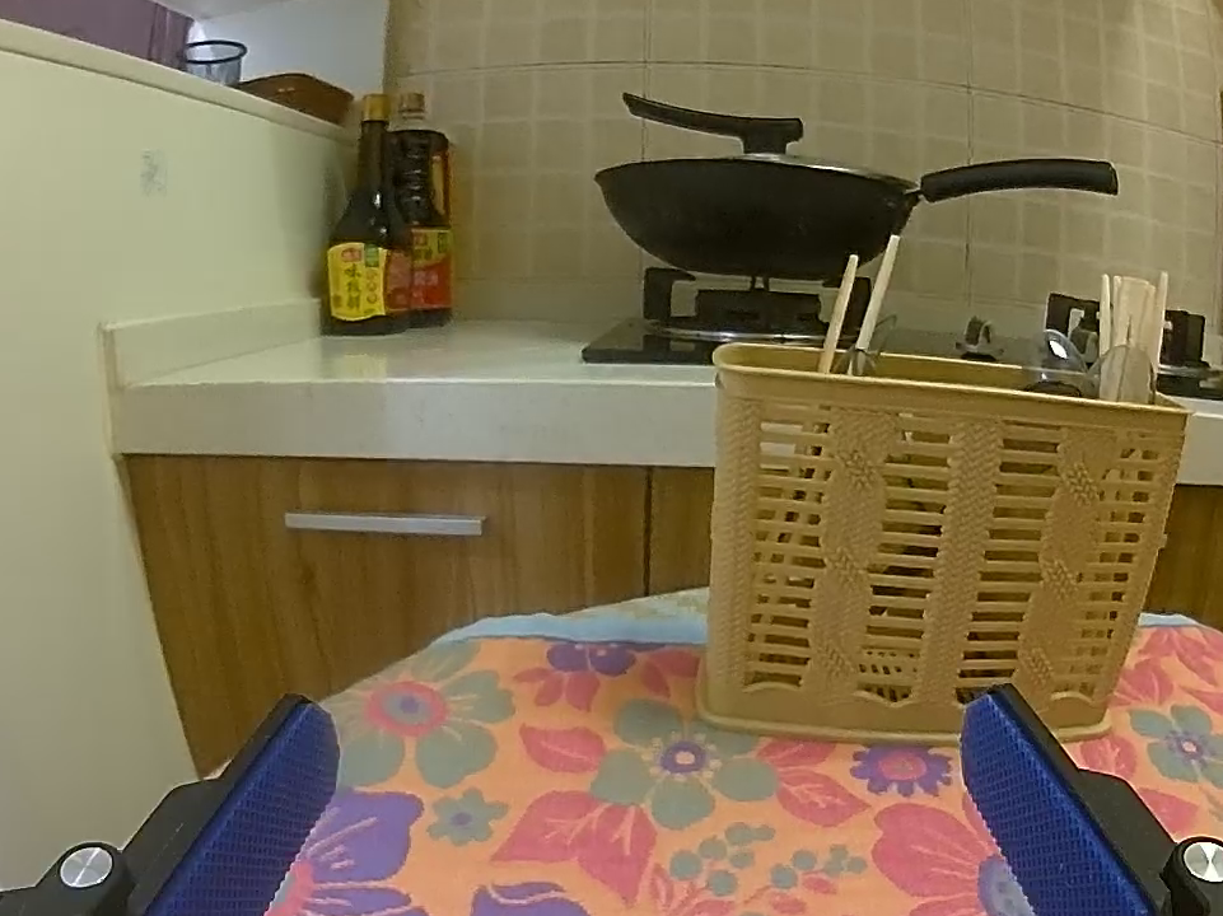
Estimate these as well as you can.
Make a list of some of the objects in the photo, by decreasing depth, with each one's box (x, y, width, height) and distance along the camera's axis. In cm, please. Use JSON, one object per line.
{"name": "sauce bottle", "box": [387, 92, 66, 234], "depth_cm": 87.0}
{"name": "sauce bottle", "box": [323, 93, 88, 242], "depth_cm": 77.8}
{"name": "gas stove", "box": [582, 267, 287, 98], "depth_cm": 75.5}
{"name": "black wok", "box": [596, 94, 521, 187], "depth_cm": 63.8}
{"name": "beige plastic basket", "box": [700, 344, 487, 399], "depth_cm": 27.5}

